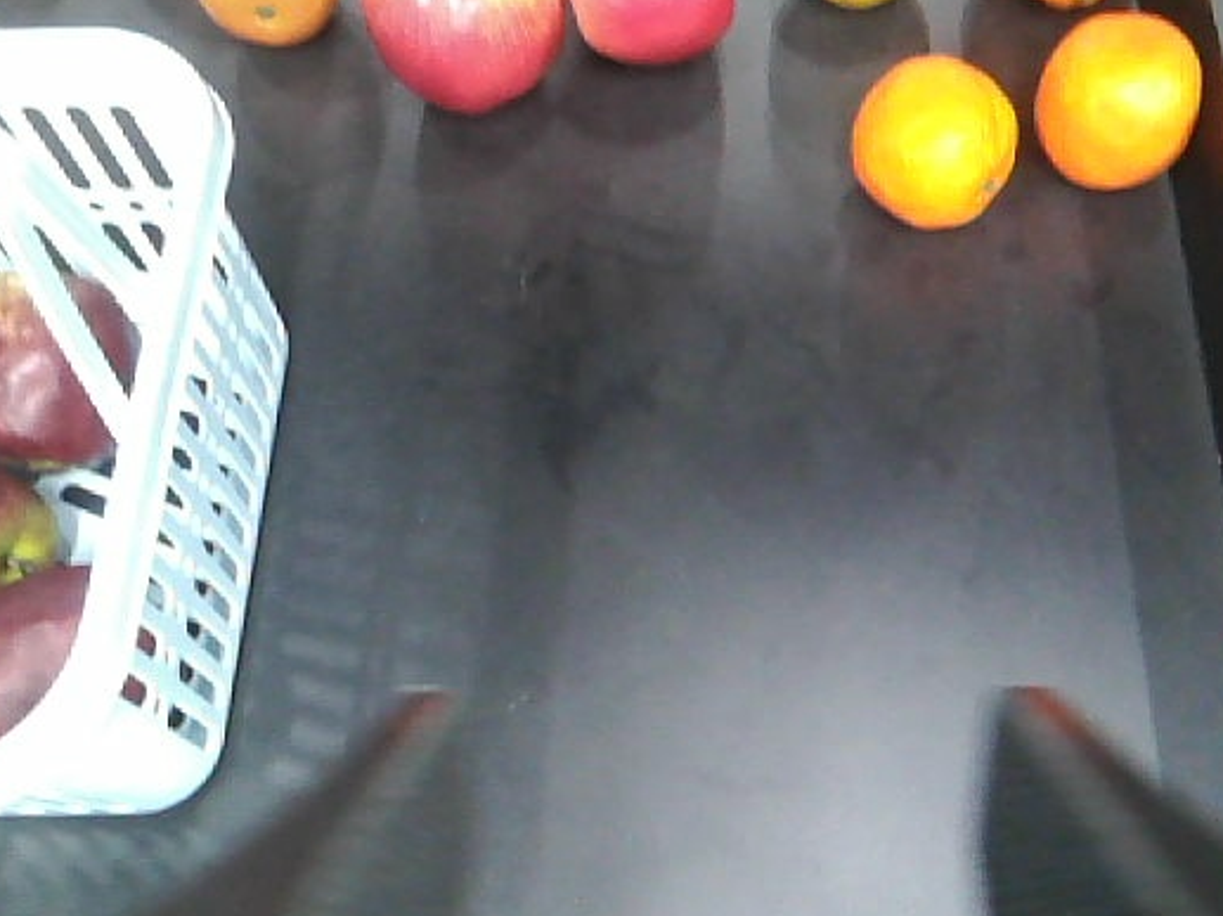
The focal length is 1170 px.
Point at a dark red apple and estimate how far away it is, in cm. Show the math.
Location: (467, 22)
Opposite edges: (370, 31), (561, 31)
Apparent size = 561 − 370 = 191 px
True size ≈ 8.8 cm
Distance = focal length × true size / apparent size = 1170 × 8.8 / 191 = 53.9 cm
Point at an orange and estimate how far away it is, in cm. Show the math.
Location: (933, 126)
Opposite edges: (885, 206), (983, 72)
Apparent size = √((983 − 885)² + (206 − 72)²) = 166 px
True size ≈ 7.0 cm
Distance = focal length × true size / apparent size = 1170 × 7.0 / 166 = 49.3 cm
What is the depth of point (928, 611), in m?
0.482
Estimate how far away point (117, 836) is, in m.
0.447
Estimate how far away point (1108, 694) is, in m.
0.467
